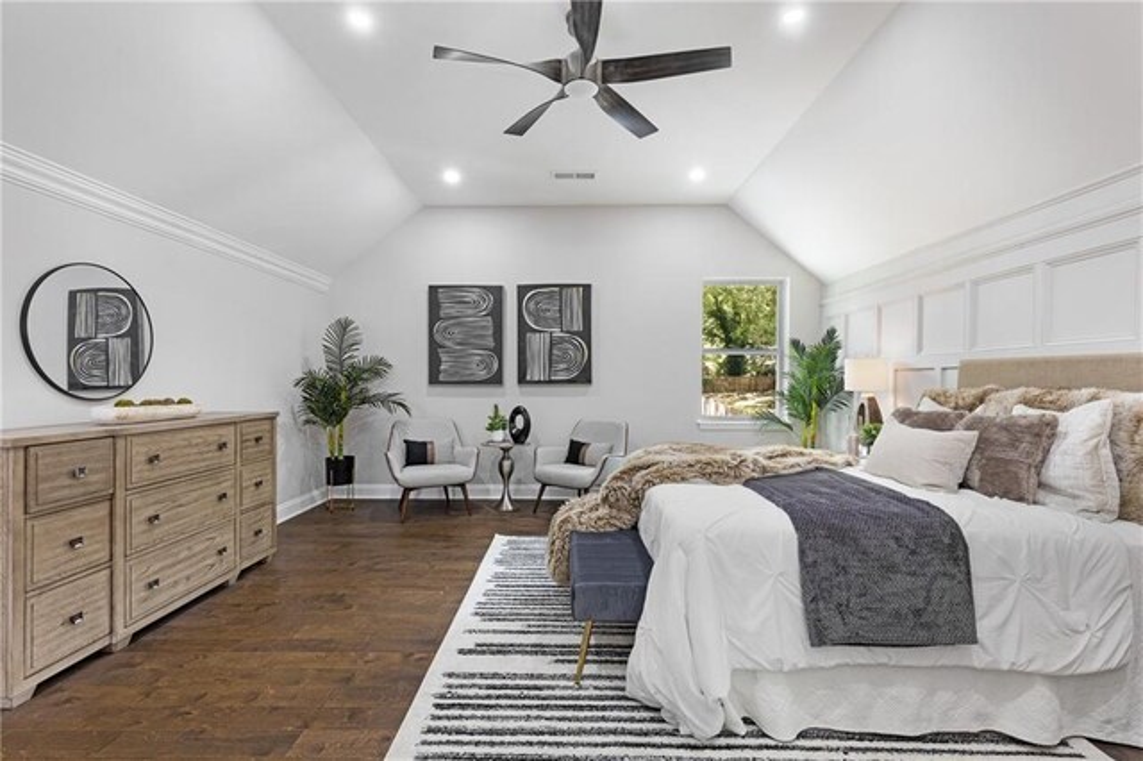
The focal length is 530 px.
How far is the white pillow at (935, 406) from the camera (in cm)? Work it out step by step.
Edge pixels: (917, 407), (950, 408)
Real size ~ 20.5 cm
Size in the image = sqrt((950 - 917)**2 + (408 - 407)**2) = 33 px
Distance from the camera = focal length * real size / size in the image = 530 * 20.5 / 33 = 329.2 cm
